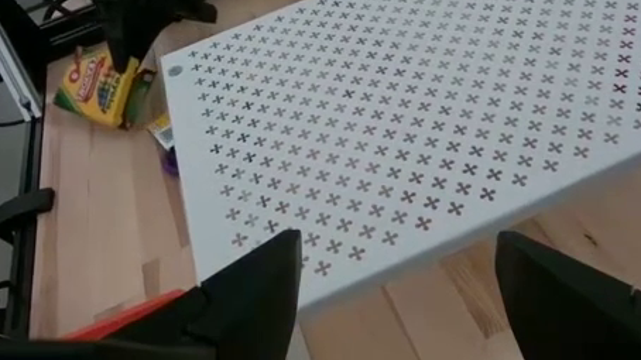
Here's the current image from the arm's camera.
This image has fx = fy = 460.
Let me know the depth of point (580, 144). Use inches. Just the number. 8.0
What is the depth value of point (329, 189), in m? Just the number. 0.226
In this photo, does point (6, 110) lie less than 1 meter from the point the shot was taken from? Yes.
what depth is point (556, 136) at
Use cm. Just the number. 21.0
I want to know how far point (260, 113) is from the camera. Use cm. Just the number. 27.0
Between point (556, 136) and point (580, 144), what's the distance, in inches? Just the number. 0.4
